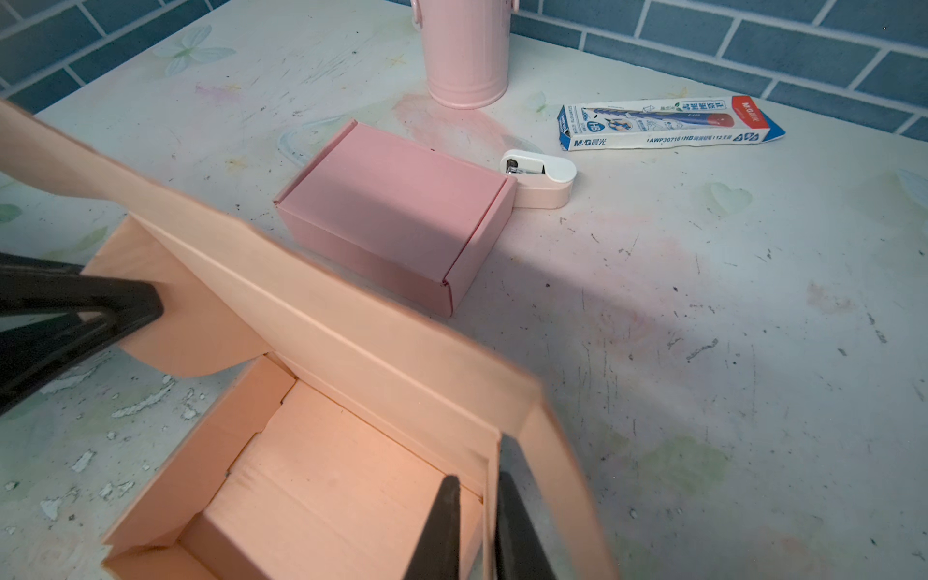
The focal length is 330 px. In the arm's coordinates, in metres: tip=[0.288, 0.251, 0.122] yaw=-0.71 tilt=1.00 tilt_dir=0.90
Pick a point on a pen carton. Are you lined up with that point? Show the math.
Pen carton: at (655, 123)
Going straight down, the gripper lands at: (481, 499)
Error right in the picture: about 0.174 m
Error up in the picture: about 0.291 m
Picture right, in the arm's axes = (cos(yaw), sin(yaw)) = (cos(-0.71), sin(-0.71)) = (0.758, -0.652)
Picture up, in the arm's axes = (-sin(yaw), cos(yaw)) = (0.652, 0.758)
Move = error right * picture right + error up * picture up = 0.174 * (0.758, -0.652) + 0.291 * (0.652, 0.758) = (0.322, 0.107) m
Target = tip + move = (0.288, 0.251) + (0.322, 0.107) = (0.610, 0.358) m
Distance to move = sqrt(0.322^2 + 0.107^2) = 0.339 m
Lined up (within 0.02 m)? 0.339 >= 0.02, so no
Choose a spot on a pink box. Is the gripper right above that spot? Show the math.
Pink box: at (404, 212)
Going straight down, the gripper lands at: (481, 499)
Error right in the picture: about -0.050 m
Error up in the picture: about 0.168 m
Picture right, in the arm's axes = (cos(yaw), sin(yaw)) = (cos(-0.71), sin(-0.71)) = (0.758, -0.652)
Picture up, in the arm's axes = (-sin(yaw), cos(yaw)) = (0.652, 0.758)
Move = error right * picture right + error up * picture up = -0.050 * (0.758, -0.652) + 0.168 * (0.652, 0.758) = (0.072, 0.160) m
Target = tip + move = (0.288, 0.251) + (0.072, 0.160) = (0.360, 0.411) m
Distance to move = sqrt(0.072^2 + 0.160^2) = 0.175 m
Lined up (within 0.02 m)? 0.175 >= 0.02, so no
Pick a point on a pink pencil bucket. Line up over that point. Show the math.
Pink pencil bucket: at (465, 27)
Going straight down, the gripper lands at: (481, 499)
Error right in the picture: about -0.004 m
Error up in the picture: about 0.346 m
Picture right, in the arm's axes = (cos(yaw), sin(yaw)) = (cos(-0.71), sin(-0.71)) = (0.758, -0.652)
Picture up, in the arm's axes = (-sin(yaw), cos(yaw)) = (0.652, 0.758)
Move = error right * picture right + error up * picture up = -0.004 * (0.758, -0.652) + 0.346 * (0.652, 0.758) = (0.223, 0.265) m
Target = tip + move = (0.288, 0.251) + (0.223, 0.265) = (0.511, 0.516) m
Distance to move = sqrt(0.223^2 + 0.265^2) = 0.346 m
Lined up before moving (within 0.02 m)? 0.346 >= 0.02, so no
